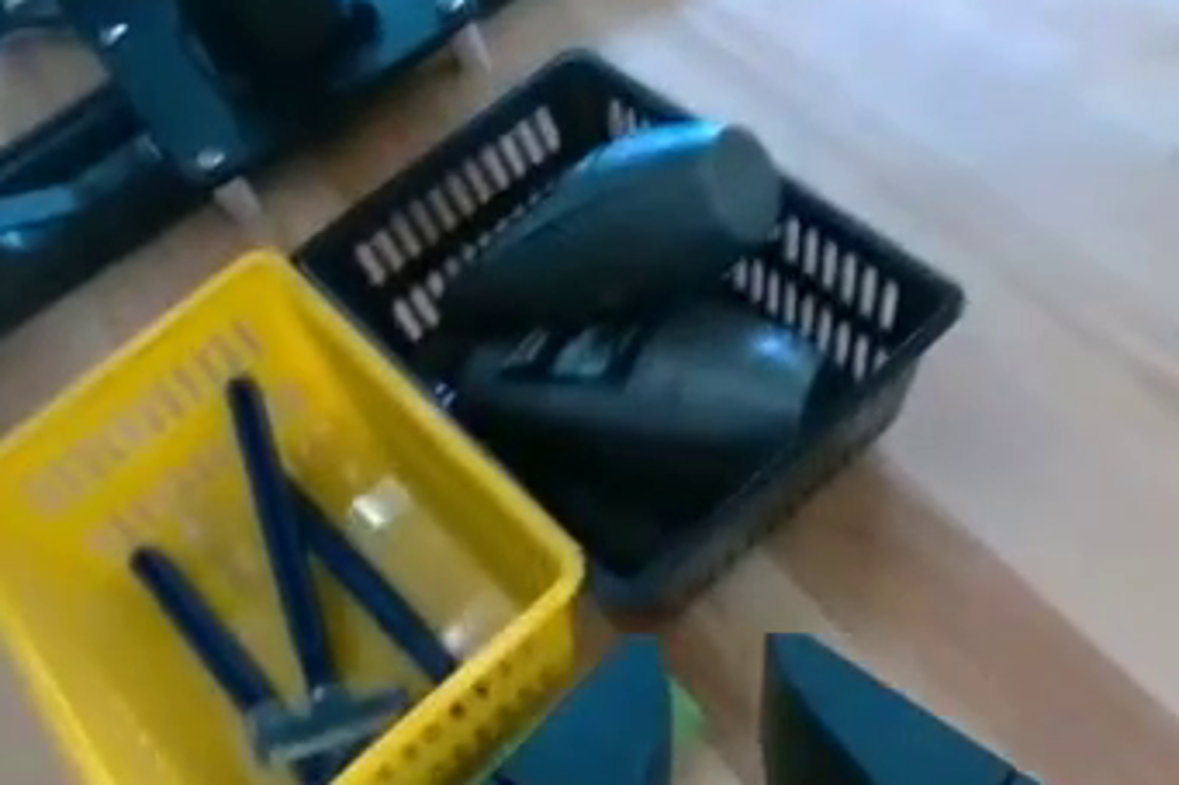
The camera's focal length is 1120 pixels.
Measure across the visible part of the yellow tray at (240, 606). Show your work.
True size ≈ 11.5 cm
Edges: (63, 750), (470, 440)
Size in pixels = √((470 − 63)² + (750 − 440)²) = 512 px
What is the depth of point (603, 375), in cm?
29.4
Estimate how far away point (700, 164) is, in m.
0.269
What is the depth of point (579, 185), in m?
0.289
